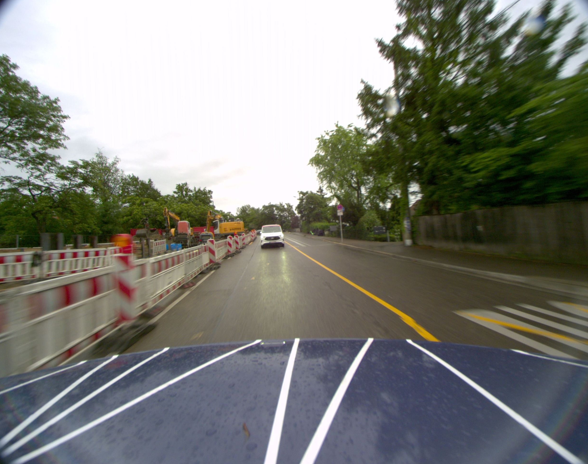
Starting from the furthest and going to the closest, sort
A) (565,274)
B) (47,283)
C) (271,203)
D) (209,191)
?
(271,203), (209,191), (47,283), (565,274)

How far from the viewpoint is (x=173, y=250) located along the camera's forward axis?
20.1 m

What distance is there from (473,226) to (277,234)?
1290 cm

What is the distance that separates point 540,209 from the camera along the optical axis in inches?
248

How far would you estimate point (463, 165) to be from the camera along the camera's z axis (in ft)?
23.3

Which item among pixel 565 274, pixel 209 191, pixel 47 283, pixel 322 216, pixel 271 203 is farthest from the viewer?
pixel 271 203

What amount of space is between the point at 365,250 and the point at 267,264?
6.00 meters

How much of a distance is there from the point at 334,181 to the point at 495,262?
24039 millimetres

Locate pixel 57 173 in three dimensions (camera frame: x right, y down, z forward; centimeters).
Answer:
(-2484, -611, 2330)

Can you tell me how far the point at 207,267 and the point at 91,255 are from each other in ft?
16.4

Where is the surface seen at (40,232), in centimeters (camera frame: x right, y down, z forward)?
(-2521, -2, 2217)

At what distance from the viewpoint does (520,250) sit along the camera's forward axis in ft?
22.5

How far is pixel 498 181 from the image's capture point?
23.5 ft

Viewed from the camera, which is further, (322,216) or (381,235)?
(322,216)

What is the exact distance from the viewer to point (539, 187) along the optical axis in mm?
6462

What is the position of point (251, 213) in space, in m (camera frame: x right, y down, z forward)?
(-15.10, -6.67, 78.69)

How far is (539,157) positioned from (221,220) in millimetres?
27354

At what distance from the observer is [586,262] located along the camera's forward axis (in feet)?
17.8

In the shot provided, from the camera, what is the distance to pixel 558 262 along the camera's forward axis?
5.97m

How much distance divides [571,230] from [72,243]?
17.9 m

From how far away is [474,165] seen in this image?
6986 mm

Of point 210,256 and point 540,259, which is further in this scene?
point 210,256

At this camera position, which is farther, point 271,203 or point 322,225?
point 271,203
